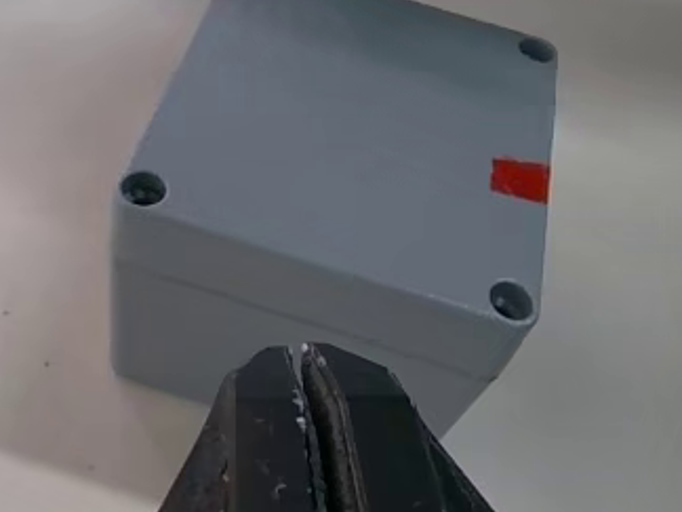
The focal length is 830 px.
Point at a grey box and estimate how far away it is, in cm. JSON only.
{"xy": [333, 182], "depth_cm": 14.3}
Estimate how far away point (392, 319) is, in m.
0.139
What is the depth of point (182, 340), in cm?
16.2
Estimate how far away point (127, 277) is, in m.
0.150
